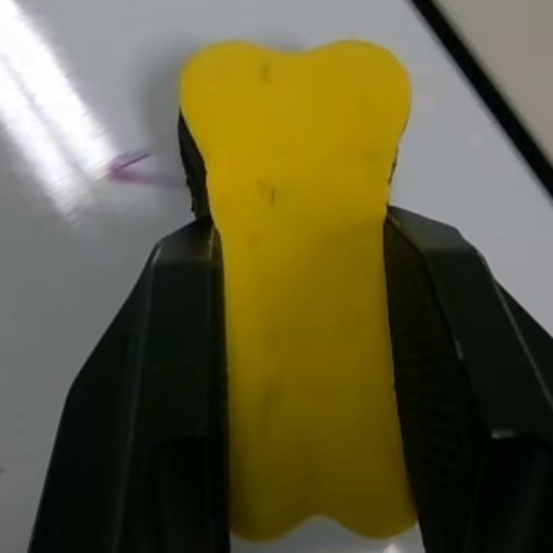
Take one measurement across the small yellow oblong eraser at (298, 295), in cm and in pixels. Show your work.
Real span ≈ 5.9 cm
Opposite edges: (295, 50), (301, 522)
Apparent span = sqrt((301 - 295)^2 + (522 - 50)^2) = 472 px
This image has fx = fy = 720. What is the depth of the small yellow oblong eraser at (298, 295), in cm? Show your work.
Depth = focal length * real span / apparent span = 720 * 5.9 / 472 = 9.0 cm
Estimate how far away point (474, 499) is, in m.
0.07
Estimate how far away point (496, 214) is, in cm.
10.8
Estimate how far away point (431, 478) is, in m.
0.07
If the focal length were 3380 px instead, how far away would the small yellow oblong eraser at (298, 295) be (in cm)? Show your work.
Depth = focal length * real span / apparent span = 3380 * 5.9 / 472 = 42.2 cm
